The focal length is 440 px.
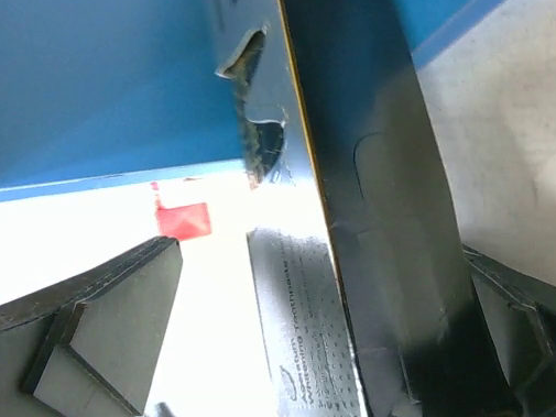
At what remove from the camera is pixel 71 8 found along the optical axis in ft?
0.551

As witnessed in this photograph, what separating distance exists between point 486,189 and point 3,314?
0.128 metres

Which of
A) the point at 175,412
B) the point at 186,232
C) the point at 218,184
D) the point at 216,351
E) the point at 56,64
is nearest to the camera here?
the point at 56,64

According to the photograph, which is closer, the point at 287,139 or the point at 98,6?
the point at 287,139

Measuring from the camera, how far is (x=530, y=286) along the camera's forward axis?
95mm

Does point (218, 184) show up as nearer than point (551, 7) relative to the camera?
No

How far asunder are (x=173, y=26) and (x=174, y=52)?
12 millimetres

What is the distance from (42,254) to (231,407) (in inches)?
18.02

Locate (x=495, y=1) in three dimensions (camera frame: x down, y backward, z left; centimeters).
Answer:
(-5.8, -11.5, -6.1)

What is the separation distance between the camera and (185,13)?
0.187m

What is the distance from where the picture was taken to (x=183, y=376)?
473 millimetres

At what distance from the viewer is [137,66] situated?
17.3 cm

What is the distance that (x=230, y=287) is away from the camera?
0.321 metres

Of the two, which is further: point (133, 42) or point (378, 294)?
point (133, 42)

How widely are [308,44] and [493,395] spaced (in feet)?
0.312

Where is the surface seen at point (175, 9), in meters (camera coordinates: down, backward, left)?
(-0.087, -0.186, 0.044)

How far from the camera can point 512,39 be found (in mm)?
115

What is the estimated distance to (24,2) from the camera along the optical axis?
161 mm

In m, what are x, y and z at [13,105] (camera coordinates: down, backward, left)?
(-0.035, -0.148, 0.089)

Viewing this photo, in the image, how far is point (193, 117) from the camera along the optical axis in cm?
17.6

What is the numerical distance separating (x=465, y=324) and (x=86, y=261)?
70.4 centimetres

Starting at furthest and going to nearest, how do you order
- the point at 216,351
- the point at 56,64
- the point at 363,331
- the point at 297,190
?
the point at 216,351
the point at 56,64
the point at 297,190
the point at 363,331
